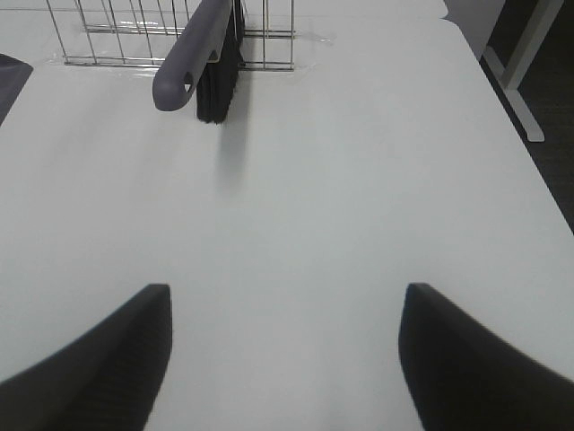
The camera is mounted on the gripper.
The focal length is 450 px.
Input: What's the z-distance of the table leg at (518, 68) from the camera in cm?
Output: 140.4 cm.
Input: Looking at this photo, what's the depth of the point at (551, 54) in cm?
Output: Around 179.1 cm.
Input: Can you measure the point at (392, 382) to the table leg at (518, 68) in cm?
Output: 135.9 cm or so.
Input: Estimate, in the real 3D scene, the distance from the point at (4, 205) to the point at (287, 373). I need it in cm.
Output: approx 30.5 cm
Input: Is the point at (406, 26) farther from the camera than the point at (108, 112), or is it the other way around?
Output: The point at (406, 26) lies farther out.
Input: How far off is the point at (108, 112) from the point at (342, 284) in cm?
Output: ~33.1 cm
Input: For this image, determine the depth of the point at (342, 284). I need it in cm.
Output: I'd say 38.5 cm.
